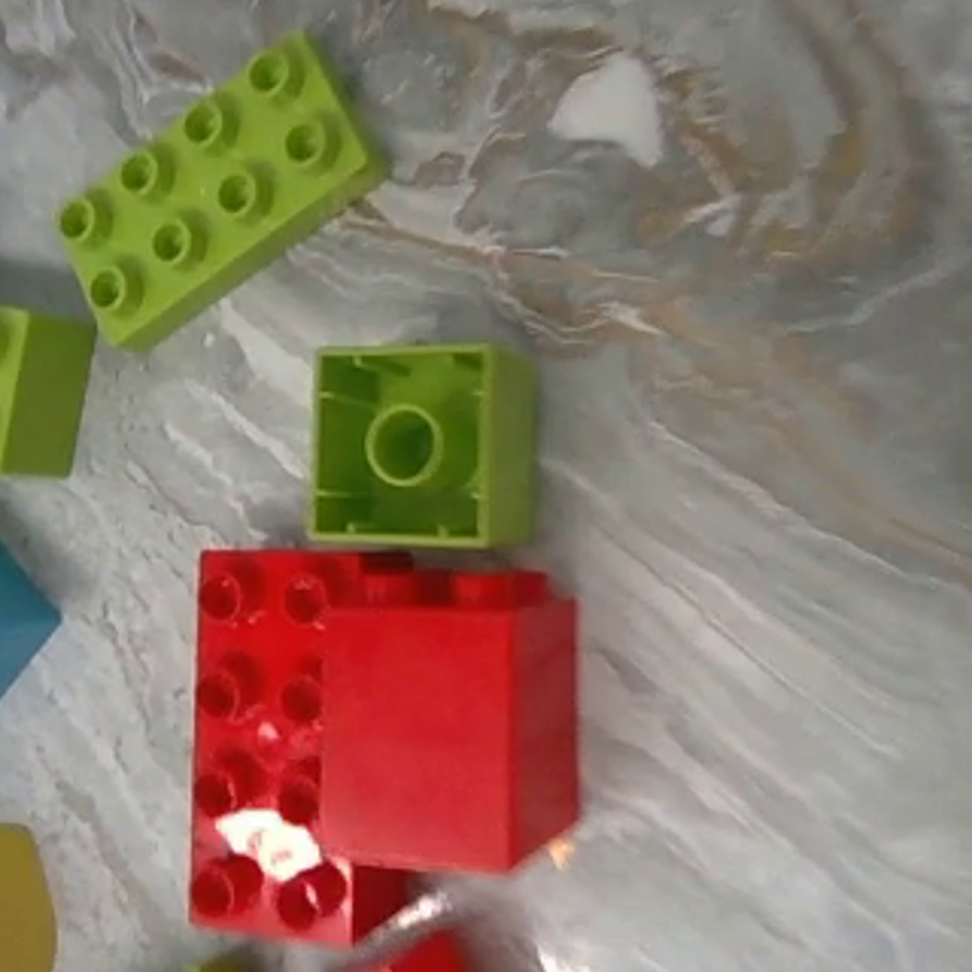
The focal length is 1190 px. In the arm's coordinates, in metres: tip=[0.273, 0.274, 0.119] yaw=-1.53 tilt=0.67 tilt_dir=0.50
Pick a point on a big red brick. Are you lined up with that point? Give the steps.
Big red brick: at (444, 739)
Going straight down, the gripper lands at: (784, 730)
Offset right in the picture ≈ -0.044 m
Offset up in the picture ≈ 0.001 m
Picture right, in the arm's axes = (cos(yaw), sin(yaw)) = (cos(-1.53), sin(-1.53)) = (0.041, -0.999)
Picture up, in the arm's axes = (-sin(yaw), cos(yaw)) = (0.999, 0.041)
Move = offset right × picture right + offset up × picture up = -0.044 × (0.041, -0.999) + 0.001 × (0.999, 0.041) = (-0.001, 0.044) m
Target = tip + move = (0.273, 0.274) + (-0.001, 0.044) = (0.272, 0.318) m
Distance to move = √((-0.001)² + 0.044²) = 0.044 m
Lined up (within 0.02 m)? 0.044 ≥ 0.02, so no
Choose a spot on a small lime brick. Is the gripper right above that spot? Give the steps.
Small lime brick: at (420, 444)
Going straight down, the gripper lands at: (784, 730)
Offset right in the picture ≈ -0.056 m
Offset up in the picture ≈ 0.047 m
Picture right, in the arm's axes = (cos(yaw), sin(yaw)) = (cos(-1.53), sin(-1.53)) = (0.041, -0.999)
Picture up, in the arm's axes = (-sin(yaw), cos(yaw)) = (0.999, 0.041)
Move = offset right × picture right + offset up × picture up = -0.056 × (0.041, -0.999) + 0.047 × (0.999, 0.041) = (0.045, 0.058) m
Target = tip + move = (0.273, 0.274) + (0.045, 0.058) = (0.318, 0.332) m
Distance to move = √(0.045² + 0.058²) = 0.073 m
Lined up (within 0.02 m)? 0.073 ≥ 0.02, so no
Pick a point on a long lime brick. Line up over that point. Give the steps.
Long lime brick: at (217, 183)
Going straight down, the gripper lands at: (784, 730)
Offset right in the picture ≈ -0.095 m
Offset up in the picture ≈ 0.098 m
Picture right, in the arm's axes = (cos(yaw), sin(yaw)) = (cos(-1.53), sin(-1.53)) = (0.041, -0.999)
Picture up, in the arm's axes = (-sin(yaw), cos(yaw)) = (0.999, 0.041)
Move = offset right × picture right + offset up × picture up = -0.095 × (0.041, -0.999) + 0.098 × (0.999, 0.041) = (0.094, 0.099) m
Target = tip + move = (0.273, 0.274) + (0.094, 0.099) = (0.367, 0.373) m
Distance to move = √(0.094² + 0.099²) = 0.137 m
Lined up before the move (within 0.02 m)? 0.137 ≥ 0.02, so no
